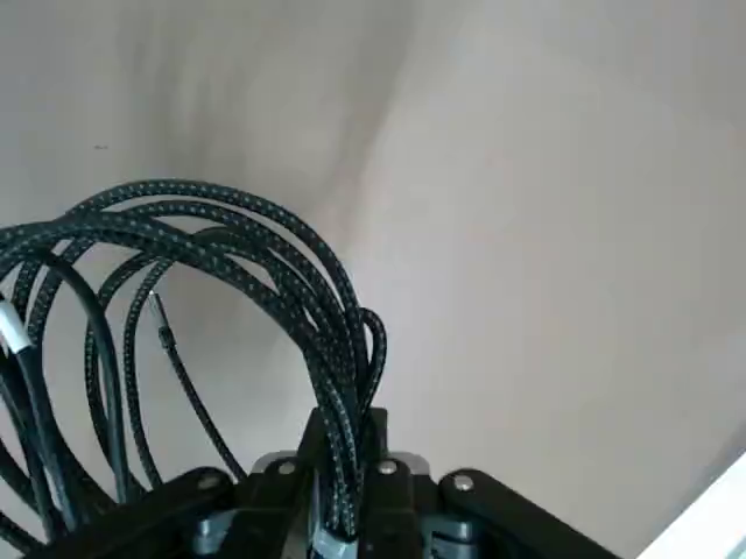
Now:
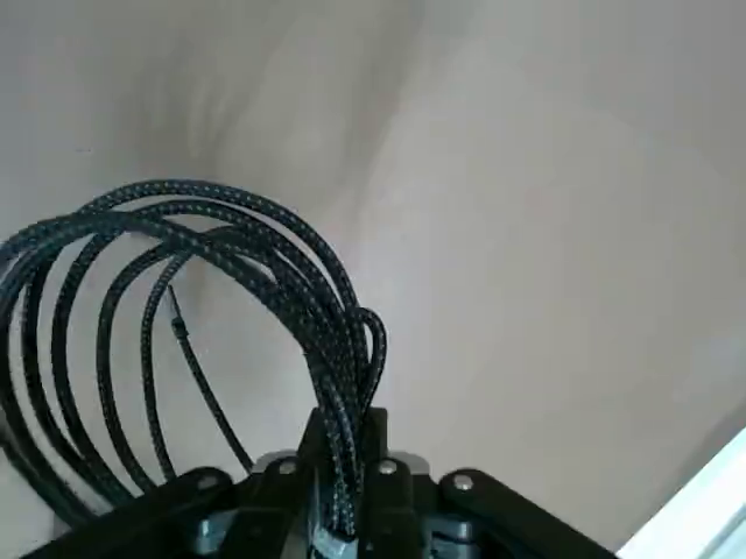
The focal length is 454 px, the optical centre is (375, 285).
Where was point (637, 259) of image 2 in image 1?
[677, 241]
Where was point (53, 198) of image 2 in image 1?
[84, 192]
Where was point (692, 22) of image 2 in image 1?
out of view
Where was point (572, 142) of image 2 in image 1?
[612, 122]
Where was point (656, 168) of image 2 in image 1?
[699, 146]
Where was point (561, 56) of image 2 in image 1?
[601, 32]
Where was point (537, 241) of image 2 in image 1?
[575, 225]
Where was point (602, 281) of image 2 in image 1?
[640, 264]
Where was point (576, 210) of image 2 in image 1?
[615, 192]
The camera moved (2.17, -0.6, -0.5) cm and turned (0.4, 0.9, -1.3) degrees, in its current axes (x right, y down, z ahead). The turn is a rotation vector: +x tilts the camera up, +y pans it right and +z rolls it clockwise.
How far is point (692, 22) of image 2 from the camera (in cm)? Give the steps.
Match in image 1: out of view, so can't triangulate
Estimated depth ≈ 28.4 cm
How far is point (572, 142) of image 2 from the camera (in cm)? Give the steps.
Match in image 1: (612, 122)
Lens distortion: small
Without the rotation = (612, 122) rotated by (-0.4, -0.9, 1.3) degrees = (606, 132)
Parallax in x = 606 - 572 = 34 px
Pixels from centre = 606 - 375 = 231 px
Depth = (focal length * move right - pixels from centre * move ahead) / parallax = (454 * 2.17 - 231 * (-0.5)) / 34 = (985.18 - (-115.5)) / 34 = 1100.68 / 34 = 32.4 cm
